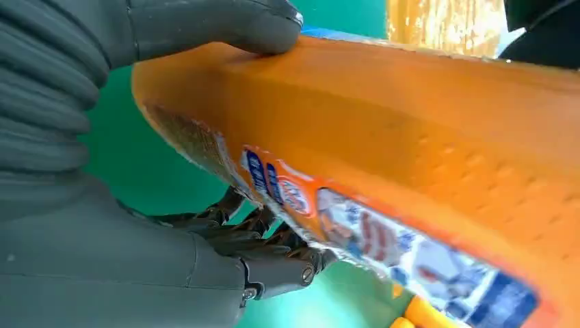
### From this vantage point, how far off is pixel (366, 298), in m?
around 0.527 metres

